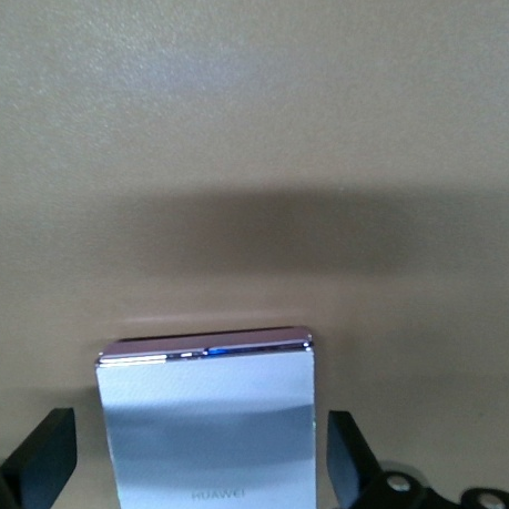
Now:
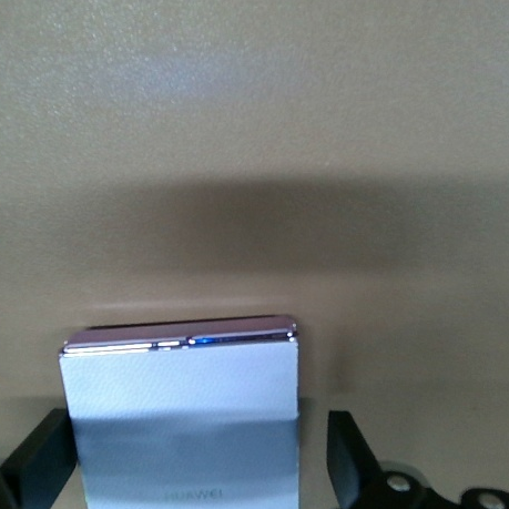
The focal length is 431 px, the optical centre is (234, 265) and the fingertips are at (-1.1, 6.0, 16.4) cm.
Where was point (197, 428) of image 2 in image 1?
[221, 430]
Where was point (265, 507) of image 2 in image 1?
[285, 497]
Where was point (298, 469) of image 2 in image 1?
[315, 463]
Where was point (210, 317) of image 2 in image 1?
[233, 329]
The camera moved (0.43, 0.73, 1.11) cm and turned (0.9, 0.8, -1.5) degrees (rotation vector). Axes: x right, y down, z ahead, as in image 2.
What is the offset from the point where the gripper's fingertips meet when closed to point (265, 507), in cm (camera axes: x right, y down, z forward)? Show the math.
Match in image 1: (285, 497)
Lens distortion: small
Without the rotation = (285, 497) rotated by (-0.9, -0.8, 1.5) degrees = (273, 507)
Disparity in x = 273 - 265 = 8 px, too small to triangulate
Depth: about 15.0 cm
Right of the camera = (x - centre x) * depth / focal length = (265 - 234) * 15.0 / 431 = 1.1 cm
Down from the camera = (y - centre y) * depth / focal length = (507 - 265) * 15.0 / 431 = 8.4 cm
From the fingertips = (right, down, depth) - fingertips = (1.1, 8.4, 15.0) - (-1.1, 6.0, 16.4) = (2.2, 2.4, -1.4) cm
Between the fingers? no
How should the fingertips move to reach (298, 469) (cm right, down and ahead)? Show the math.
Match in image 1: (315, 463)
Lens distortion: small
Without the rotation = (315, 463) rotated by (-0.9, -0.8, 1.5) degrees = (304, 473)
Disparity in x = 304 - 298 = 6 px, too small to triangulate
Depth: about 14.8 cm
Right of the camera = (x - centre x) * depth / focal length = (298 - 234) * 14.8 / 431 = 2.2 cm
Down from the camera = (y - centre y) * depth / focal length = (469 - 265) * 14.8 / 431 = 7.0 cm
From the fingertips = (right, down, depth) - fingertips = (2.2, 7.0, 14.8) - (-1.1, 6.0, 16.4) = (3.3, 1.0, -1.6) cm
Between the fingers? maybe
